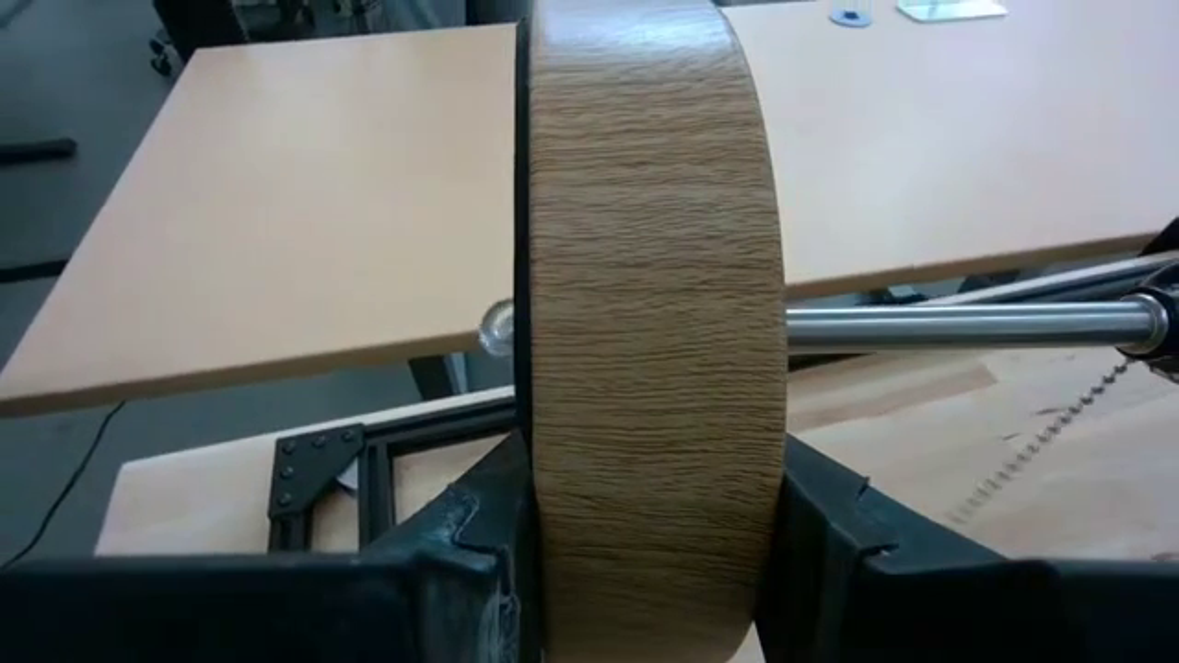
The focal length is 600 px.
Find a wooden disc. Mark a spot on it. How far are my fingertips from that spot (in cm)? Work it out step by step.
Where the fingertips would meet: at (648, 440), depth ≈ 11.0 cm
Wooden disc: at (656, 245), depth ≈ 8.4 cm
Forward = object depth − fingertip depth = 8.4 − 11.0 = -2.6 cm
Right of the fingertips ≈ -0.1 cm
Down from the fingertips ≈ -3.2 cm
Distance = √(forward² + right² + down²) = √((-2.6)² + (-0.1)² + (-3.2)²) = 4.1 cm
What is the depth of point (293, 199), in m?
0.683
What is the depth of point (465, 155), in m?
0.741
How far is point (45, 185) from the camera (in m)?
2.103
